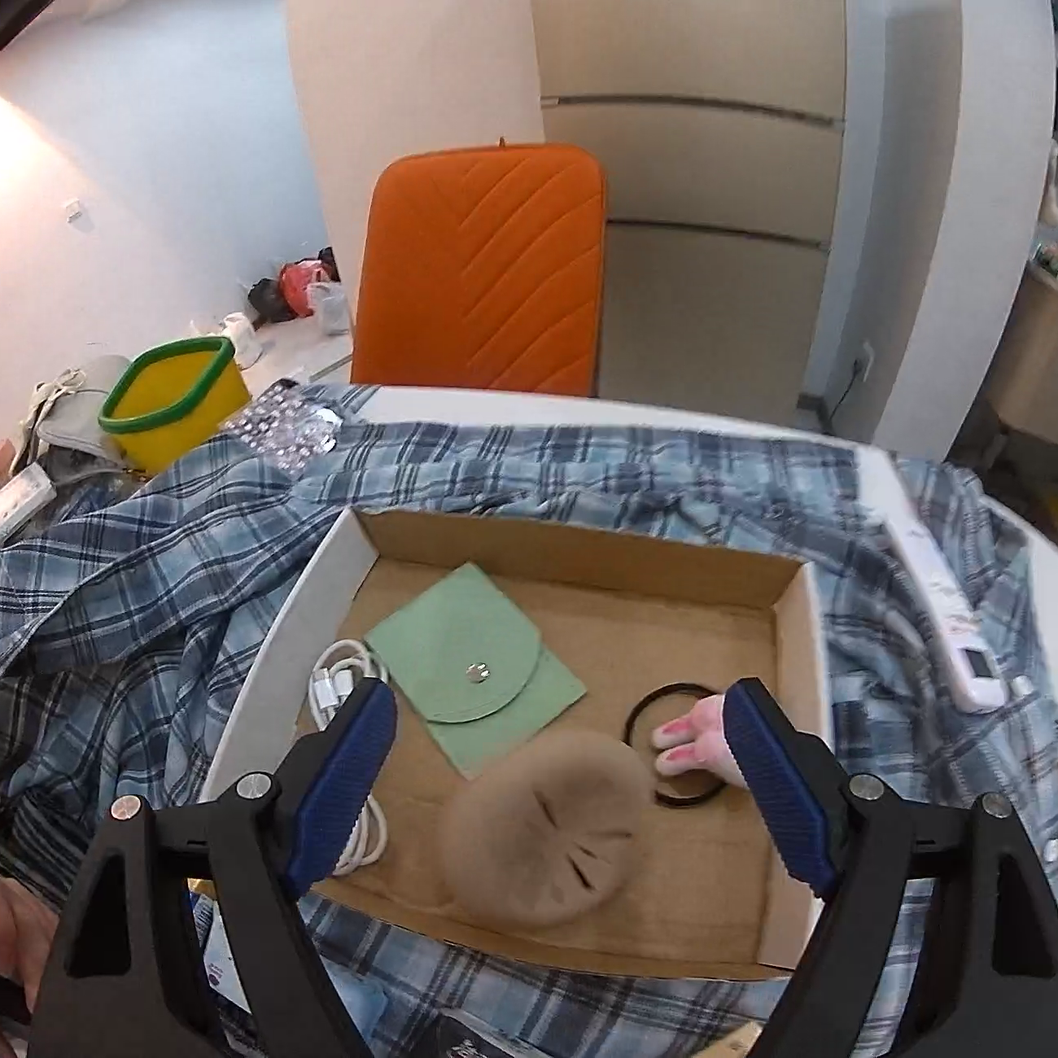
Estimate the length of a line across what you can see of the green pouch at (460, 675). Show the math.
True size: about 7.0 cm
Edges: (415, 708), (533, 624)
Size in pixels = sqrt((533 - 415)^2 + (708 - 624)^2) = 145 px
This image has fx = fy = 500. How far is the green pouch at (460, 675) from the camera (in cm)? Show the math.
Depth = focal length * true size / size in pixels = 500 * 7.0 / 145 = 24.1 cm
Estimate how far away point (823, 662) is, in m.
0.183
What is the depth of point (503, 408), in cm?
37.4
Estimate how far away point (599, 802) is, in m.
0.166
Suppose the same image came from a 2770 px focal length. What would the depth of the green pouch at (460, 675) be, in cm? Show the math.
Depth = focal length * true size / size in pixels = 2770 * 7.0 / 145 = 133.7 cm
